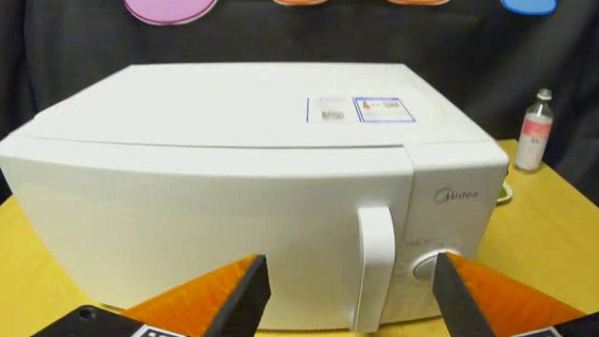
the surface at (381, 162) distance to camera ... 20 cm.
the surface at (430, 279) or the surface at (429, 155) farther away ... The surface at (430, 279).
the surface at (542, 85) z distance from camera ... 55 cm.
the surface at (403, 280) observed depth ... 26 cm.
